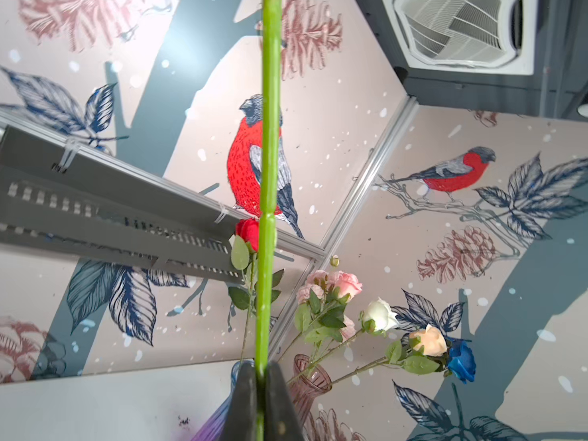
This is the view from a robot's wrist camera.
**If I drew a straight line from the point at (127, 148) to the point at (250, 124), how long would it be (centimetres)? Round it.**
25 cm.

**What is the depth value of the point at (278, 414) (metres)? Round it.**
0.07 m.

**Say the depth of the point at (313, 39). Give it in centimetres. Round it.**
60 cm.

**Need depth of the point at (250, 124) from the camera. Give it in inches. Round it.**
23 in.

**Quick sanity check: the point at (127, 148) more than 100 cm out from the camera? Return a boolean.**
False

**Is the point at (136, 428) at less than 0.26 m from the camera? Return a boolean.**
False

